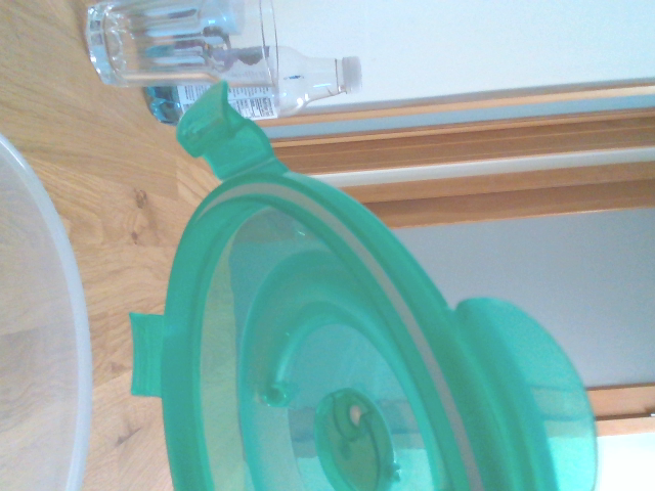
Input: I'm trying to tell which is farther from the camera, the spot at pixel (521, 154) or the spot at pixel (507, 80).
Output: Probably the spot at pixel (521, 154).
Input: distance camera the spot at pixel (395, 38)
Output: Its depth is about 3.3 ft.
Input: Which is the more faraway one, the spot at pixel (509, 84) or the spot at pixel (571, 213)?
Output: The spot at pixel (571, 213) lies farther out.
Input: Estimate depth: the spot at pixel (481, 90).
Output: Depth: 4.0 ft.
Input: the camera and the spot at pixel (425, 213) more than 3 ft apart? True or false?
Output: True.
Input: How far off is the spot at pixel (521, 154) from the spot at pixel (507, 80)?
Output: roughly 3.4 ft
